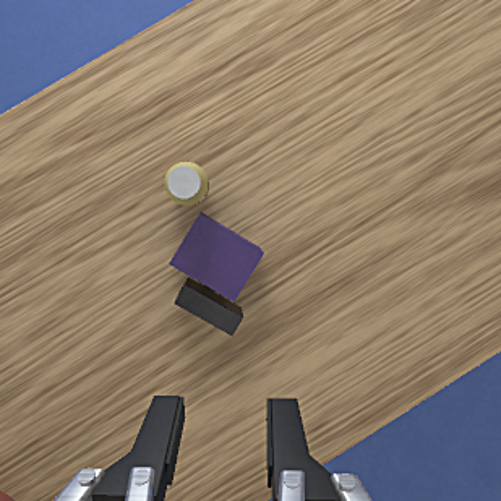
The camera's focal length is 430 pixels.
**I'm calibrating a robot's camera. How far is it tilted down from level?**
82°

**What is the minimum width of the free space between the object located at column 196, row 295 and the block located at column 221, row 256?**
1.1 cm

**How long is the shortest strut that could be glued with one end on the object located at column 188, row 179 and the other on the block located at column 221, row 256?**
1.1 cm

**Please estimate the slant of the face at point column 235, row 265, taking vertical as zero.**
90°

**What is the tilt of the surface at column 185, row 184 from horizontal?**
0°

